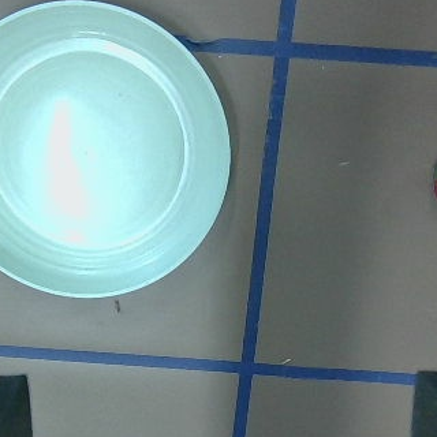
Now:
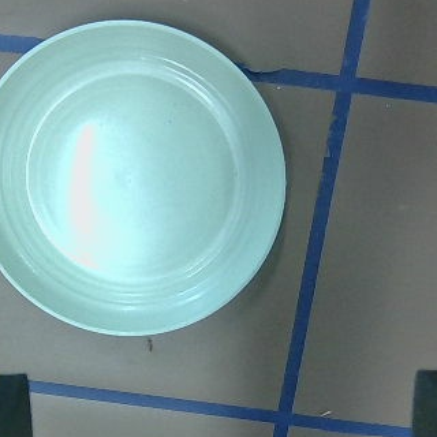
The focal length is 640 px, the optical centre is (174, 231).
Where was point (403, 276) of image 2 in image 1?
[349, 228]
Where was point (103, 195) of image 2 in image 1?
[62, 168]
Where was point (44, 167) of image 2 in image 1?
[5, 144]
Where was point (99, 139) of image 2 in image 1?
[54, 115]
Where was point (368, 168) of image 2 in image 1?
[309, 128]
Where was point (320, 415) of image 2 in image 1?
[281, 364]
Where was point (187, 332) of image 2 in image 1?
[151, 292]
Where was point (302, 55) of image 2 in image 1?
[240, 24]
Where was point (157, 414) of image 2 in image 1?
[129, 371]
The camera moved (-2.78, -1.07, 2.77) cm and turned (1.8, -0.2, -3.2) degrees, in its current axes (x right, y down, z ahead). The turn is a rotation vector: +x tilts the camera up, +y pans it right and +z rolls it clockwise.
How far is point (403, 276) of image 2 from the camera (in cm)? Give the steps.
In image 1: (349, 228)
Lens distortion: small
Corrected for the turn = (349, 228) rotated by (-1.8, 0.2, 3.2) degrees = (351, 258)
Parallax in x = 351 - 403 = -52 px
Pixels from centre = 351 - 174 = 177 px
Depth = (focal length * move right - pixels from centre * move ahead) / parallax = (640 * (-2.78) - 177 * 2.77) / (-52) = (-1779.2 - 490.29) / (-52) = -2269.49 / (-52) = 43.6 cm
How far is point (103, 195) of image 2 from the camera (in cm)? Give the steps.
In image 1: (62, 168)
Lens distortion: small
Corrected for the turn = (62, 168) rotated by (-1.8, 0.2, 3.2) degrees = (68, 182)
Parallax in x = 68 - 103 = -35 px
Pixels from centre = 68 - 174 = -106 px
Depth = (focal length * move right - pixels from centre * move ahead) / parallax = (640 * (-2.78) - (-106) * 2.77) / (-35) = (-1779.2 - (-293.62)) / (-35) = -1485.58 / (-35) = 42.4 cm
